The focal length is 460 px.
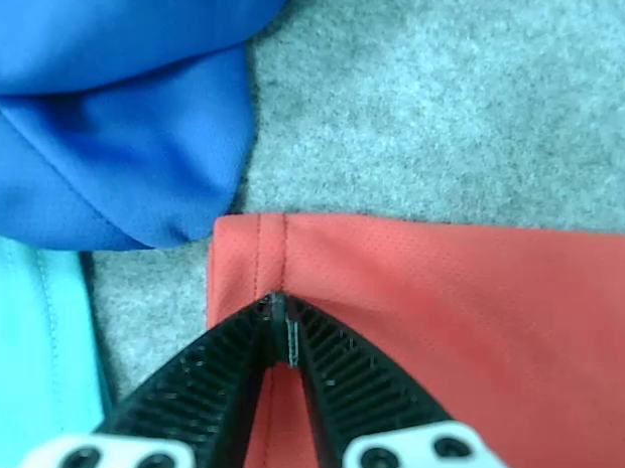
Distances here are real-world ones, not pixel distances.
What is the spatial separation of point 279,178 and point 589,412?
107 mm

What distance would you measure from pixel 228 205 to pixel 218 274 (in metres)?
0.019

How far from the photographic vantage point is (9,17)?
4.01 inches

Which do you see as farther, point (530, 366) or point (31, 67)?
point (530, 366)

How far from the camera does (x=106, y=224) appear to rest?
11.1 cm

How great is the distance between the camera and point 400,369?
3.77 inches

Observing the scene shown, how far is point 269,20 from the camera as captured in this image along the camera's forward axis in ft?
0.437

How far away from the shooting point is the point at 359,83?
5.59 inches

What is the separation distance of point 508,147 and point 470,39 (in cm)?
3.7

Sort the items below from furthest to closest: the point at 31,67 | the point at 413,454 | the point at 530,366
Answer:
the point at 530,366 → the point at 31,67 → the point at 413,454

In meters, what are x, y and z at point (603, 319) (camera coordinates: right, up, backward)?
(0.080, -0.024, -0.128)

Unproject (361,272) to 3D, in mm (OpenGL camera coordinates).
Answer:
(14, -11, -128)

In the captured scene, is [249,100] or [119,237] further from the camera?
[249,100]

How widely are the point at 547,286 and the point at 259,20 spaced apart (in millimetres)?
110

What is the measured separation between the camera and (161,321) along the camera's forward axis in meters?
0.130

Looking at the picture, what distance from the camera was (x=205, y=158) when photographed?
0.426ft

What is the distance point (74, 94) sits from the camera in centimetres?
12.3

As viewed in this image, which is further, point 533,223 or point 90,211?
point 533,223

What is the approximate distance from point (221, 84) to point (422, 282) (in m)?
0.080

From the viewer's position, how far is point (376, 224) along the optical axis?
0.422 ft

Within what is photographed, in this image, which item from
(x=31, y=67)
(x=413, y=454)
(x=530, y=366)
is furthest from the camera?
(x=530, y=366)

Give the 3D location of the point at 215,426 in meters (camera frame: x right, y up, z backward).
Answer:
(-0.017, -0.035, -0.083)

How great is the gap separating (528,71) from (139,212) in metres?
0.123
